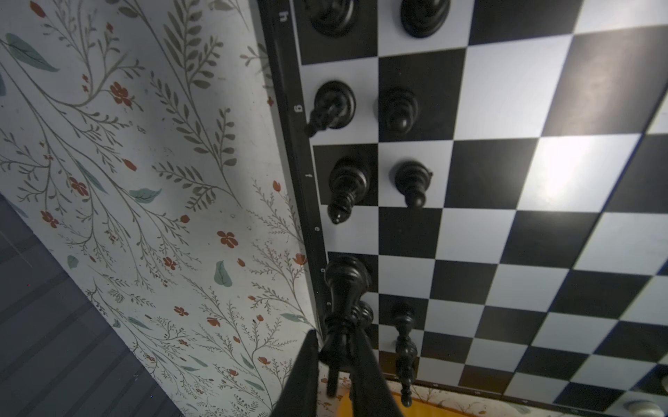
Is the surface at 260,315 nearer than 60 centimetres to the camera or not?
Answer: yes
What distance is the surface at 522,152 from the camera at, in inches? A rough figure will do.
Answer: 4 inches
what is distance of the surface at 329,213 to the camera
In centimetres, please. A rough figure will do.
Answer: 9 centimetres
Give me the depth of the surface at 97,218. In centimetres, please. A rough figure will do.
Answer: 21 centimetres
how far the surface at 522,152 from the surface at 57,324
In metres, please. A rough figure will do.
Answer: 0.52 metres
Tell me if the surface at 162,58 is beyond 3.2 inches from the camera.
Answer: yes
